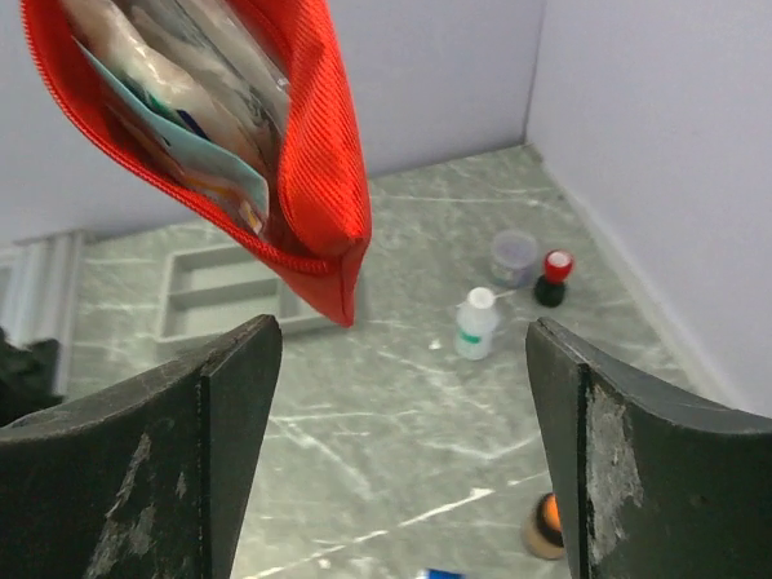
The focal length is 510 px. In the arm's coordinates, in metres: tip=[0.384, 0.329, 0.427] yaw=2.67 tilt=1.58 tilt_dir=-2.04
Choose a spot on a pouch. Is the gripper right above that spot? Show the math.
Pouch: at (319, 226)
Spot straight below the gripper: (425, 572)
Error right in the picture ≈ -0.021 m
Error up in the picture ≈ 0.003 m
Picture right, in the arm's axes = (cos(yaw), sin(yaw)) = (cos(2.67), sin(2.67)) = (-0.891, 0.454)
Picture up, in the arm's axes = (-sin(yaw), cos(yaw)) = (-0.454, -0.891)
Move = error right × picture right + error up × picture up = -0.021 × (-0.891, 0.454) + 0.003 × (-0.454, -0.891) = (0.017, -0.012) m
Target = tip + move = (0.384, 0.329) + (0.017, -0.012) = (0.401, 0.317) m
Length of the move = √(0.017² + (-0.012)²) = 0.021 m
Lined up (within 0.02 m)? 0.021 ≥ 0.02, so no
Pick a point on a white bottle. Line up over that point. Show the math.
White bottle: at (478, 319)
Spot straight below the gripper: (425, 572)
Error right in the picture ≈ 0.058 m
Error up in the picture ≈ 0.228 m
Picture right, in the arm's axes = (cos(yaw), sin(yaw)) = (cos(2.67), sin(2.67)) = (-0.891, 0.454)
Picture up, in the arm's axes = (-sin(yaw), cos(yaw)) = (-0.454, -0.891)
Move = error right × picture right + error up × picture up = 0.058 × (-0.891, 0.454) + 0.228 × (-0.454, -0.891) = (-0.155, -0.177) m
Target = tip + move = (0.384, 0.329) + (-0.155, -0.177) = (0.229, 0.152) m
Length of the move = √((-0.155)² + (-0.177)²) = 0.235 m
Lined up before the move (within 0.02 m)? 0.235 ≥ 0.02, so no
